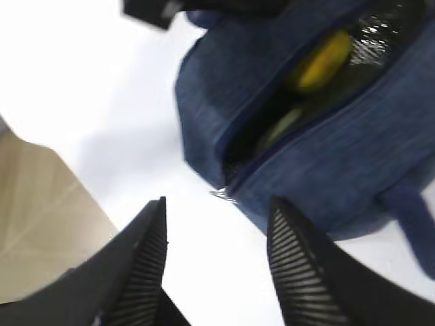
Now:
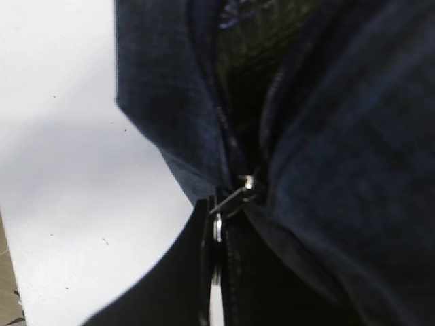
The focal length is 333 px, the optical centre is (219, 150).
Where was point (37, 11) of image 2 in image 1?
[5, 59]
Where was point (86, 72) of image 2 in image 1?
[67, 109]
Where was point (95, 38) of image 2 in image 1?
[63, 79]
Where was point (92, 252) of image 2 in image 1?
[116, 225]
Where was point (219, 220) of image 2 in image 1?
moved
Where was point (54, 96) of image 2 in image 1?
[52, 132]
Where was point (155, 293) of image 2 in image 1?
on the gripper
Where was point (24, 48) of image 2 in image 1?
[10, 95]
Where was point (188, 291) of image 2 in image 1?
on the gripper
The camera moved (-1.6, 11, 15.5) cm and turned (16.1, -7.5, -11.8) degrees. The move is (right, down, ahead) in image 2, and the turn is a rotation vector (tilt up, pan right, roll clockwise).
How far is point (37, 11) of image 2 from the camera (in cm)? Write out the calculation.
Same point in image 1: (5, 59)
Lens distortion: small
With the camera's turn undone = (5, 59) rotated by (-16.1, 7.5, 11.8) degrees = (81, 124)
Disparity in y = 124 - 11 = 113 px
Pixels from centre = 124 - 150 = -26 px
Depth = (focal length * move down - pixels from centre * move ahead) / disparity = (333 * 11 - (-26) * 15.5) / 113 = (3663 - (-403)) / 113 = 4066 / 113 = 36.0 cm
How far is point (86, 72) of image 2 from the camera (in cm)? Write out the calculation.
Same point in image 1: (67, 109)
Lens distortion: small
With the camera's turn undone = (67, 109) rotated by (-16.1, 7.5, 11.8) degrees = (119, 178)
Disparity in y = 178 - 72 = 106 px
Pixels from centre = 178 - 150 = 28 px
Depth = (focal length * move down - pixels from centre * move ahead) / disparity = (333 * 11 - 28 * 15.5) / 106 = (3663 - 434) / 106 = 3229 / 106 = 30.5 cm
